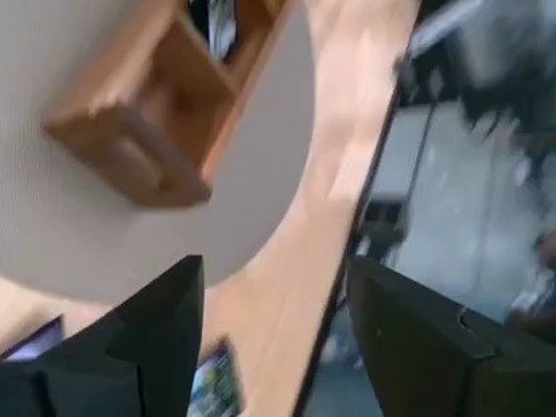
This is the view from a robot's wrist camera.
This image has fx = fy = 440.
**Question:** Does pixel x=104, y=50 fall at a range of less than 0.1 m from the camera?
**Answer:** nope

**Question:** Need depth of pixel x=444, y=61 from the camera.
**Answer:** 0.780 m

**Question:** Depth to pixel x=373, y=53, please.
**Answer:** 0.555 m

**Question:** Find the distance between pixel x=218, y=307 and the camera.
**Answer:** 0.315 m

